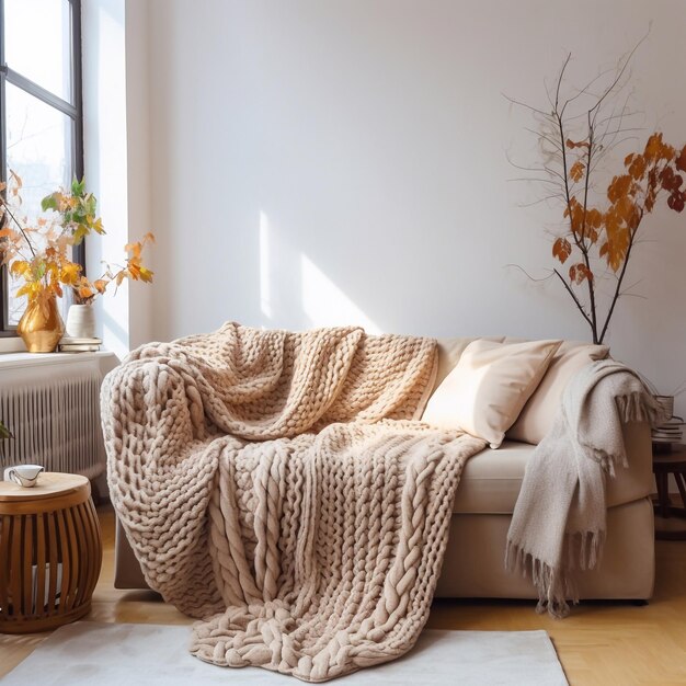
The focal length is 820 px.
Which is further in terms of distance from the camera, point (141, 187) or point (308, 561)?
point (141, 187)

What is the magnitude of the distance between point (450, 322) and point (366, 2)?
1505mm

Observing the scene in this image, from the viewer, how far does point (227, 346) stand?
3043 millimetres

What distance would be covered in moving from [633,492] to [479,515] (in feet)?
1.49

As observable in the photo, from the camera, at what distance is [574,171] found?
11.3 feet

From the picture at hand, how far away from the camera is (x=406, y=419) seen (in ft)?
9.94

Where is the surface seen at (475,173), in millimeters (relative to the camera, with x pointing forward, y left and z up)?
(3693, -595, 763)

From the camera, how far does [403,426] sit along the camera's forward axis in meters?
2.91

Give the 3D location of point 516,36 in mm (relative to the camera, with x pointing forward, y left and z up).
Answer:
(3654, -774, 1365)

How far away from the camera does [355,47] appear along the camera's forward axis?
373 centimetres

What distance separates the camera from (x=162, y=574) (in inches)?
90.7

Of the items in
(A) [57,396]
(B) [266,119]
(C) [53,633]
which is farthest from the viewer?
(B) [266,119]

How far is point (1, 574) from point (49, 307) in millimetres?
1414

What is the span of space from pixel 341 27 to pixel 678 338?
2.07m

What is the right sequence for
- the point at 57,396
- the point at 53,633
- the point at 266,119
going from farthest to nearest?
the point at 266,119 → the point at 57,396 → the point at 53,633

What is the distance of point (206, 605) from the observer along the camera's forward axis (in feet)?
7.63

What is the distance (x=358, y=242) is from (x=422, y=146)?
52cm

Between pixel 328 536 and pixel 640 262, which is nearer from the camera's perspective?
pixel 328 536

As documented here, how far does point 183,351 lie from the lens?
9.16ft

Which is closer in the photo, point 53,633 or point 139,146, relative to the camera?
point 53,633

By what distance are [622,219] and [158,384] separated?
201 centimetres

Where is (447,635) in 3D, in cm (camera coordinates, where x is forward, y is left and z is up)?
(220, -28, -78)

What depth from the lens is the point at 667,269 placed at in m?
3.63
